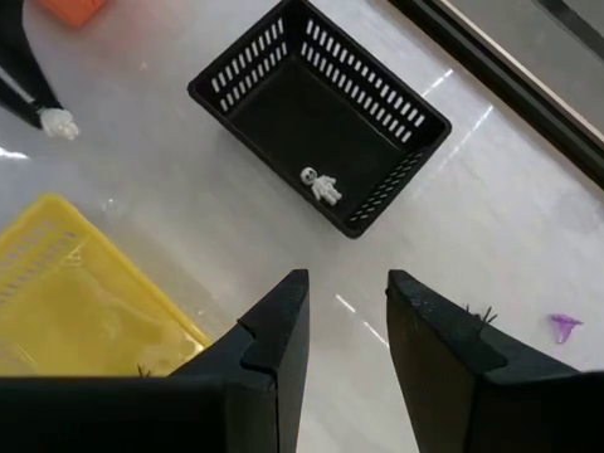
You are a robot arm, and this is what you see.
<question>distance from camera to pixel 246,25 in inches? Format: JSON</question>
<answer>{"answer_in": 13.8}</answer>
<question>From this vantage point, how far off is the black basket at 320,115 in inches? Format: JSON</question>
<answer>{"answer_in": 13.2}</answer>
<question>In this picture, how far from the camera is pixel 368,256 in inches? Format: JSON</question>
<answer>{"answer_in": 12.6}</answer>
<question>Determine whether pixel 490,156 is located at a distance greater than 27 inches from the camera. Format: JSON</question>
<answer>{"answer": false}</answer>
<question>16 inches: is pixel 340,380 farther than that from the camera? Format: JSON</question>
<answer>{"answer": false}</answer>
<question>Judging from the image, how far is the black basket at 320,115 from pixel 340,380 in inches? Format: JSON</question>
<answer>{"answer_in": 8.2}</answer>
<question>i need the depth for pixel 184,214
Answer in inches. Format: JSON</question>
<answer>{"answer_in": 12.5}</answer>
